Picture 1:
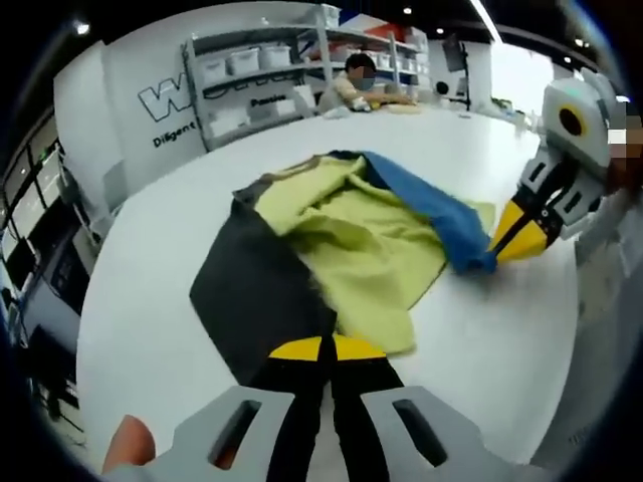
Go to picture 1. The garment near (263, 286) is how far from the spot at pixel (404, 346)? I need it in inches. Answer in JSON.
{"value_in": 5.0}
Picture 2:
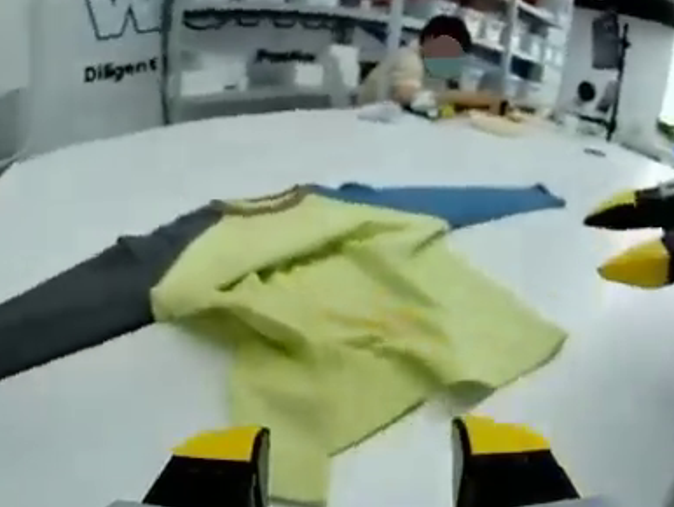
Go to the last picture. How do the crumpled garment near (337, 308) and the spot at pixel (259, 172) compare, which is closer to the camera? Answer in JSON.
{"value": "crumpled garment near (337, 308)"}
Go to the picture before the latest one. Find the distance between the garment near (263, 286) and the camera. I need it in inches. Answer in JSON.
{"value_in": 7.2}
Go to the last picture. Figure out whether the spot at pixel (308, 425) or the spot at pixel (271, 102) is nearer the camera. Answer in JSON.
{"value": "spot at pixel (308, 425)"}
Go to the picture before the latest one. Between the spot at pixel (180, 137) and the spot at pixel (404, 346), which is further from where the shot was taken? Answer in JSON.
{"value": "spot at pixel (180, 137)"}
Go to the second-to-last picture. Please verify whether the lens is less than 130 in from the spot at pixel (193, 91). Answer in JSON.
{"value": true}
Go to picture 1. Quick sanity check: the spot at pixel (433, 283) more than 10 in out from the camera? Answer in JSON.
{"value": false}
